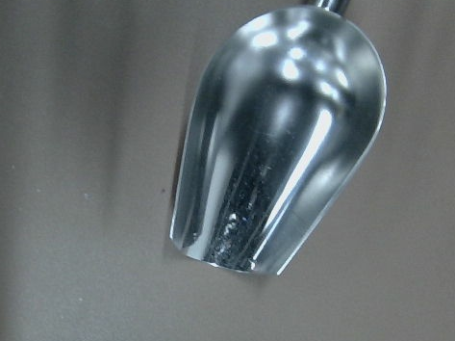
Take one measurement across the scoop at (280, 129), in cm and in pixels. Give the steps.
Real span ≈ 9.5 cm
Endpoints: (194, 100), (363, 157)
Span in the image = √((363 - 194)² + (157 - 100)²) = 178 px
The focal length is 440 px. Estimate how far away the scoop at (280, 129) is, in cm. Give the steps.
Distance from the camera = focal length · real span / span in the image = 440 · 9.5 / 178 = 23.5 cm
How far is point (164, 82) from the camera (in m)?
0.255
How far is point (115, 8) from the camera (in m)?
0.244
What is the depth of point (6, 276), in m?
0.266
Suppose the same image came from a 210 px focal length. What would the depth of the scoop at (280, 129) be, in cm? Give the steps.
Distance from the camera = focal length · real span / span in the image = 210 · 9.5 / 178 = 11.2 cm
